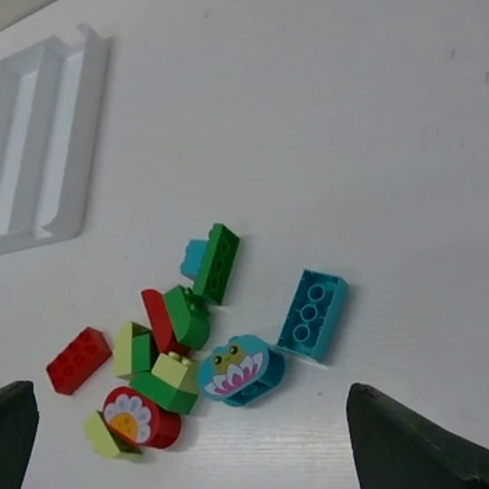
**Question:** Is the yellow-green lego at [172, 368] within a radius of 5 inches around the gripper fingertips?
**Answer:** No.

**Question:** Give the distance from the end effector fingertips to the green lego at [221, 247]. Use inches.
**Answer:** 12.7 inches.

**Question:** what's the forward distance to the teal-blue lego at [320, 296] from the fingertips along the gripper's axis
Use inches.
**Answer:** 8.0 inches.

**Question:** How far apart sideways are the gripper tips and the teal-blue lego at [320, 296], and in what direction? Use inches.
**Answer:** 3.4 inches right.

